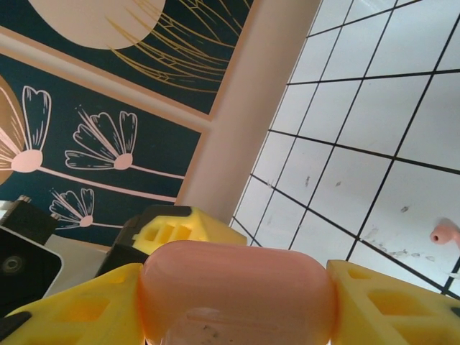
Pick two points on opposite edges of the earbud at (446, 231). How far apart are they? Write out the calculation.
Real size ≈ 2.2 cm
Endpoints: (444, 244), (450, 219)
Size in the image = √((450 − 444)² + (244 − 219)²) = 26 px
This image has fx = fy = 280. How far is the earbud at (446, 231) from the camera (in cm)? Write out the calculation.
Depth = focal length × real size ÷ size in the image = 280 × 2.2 ÷ 26 = 23.7 cm
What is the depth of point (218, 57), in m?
0.604
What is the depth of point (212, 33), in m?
0.588
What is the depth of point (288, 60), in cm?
65.0
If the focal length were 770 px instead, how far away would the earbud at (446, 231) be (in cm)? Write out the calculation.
Depth = focal length × real size ÷ size in the image = 770 × 2.2 ÷ 26 = 65.2 cm
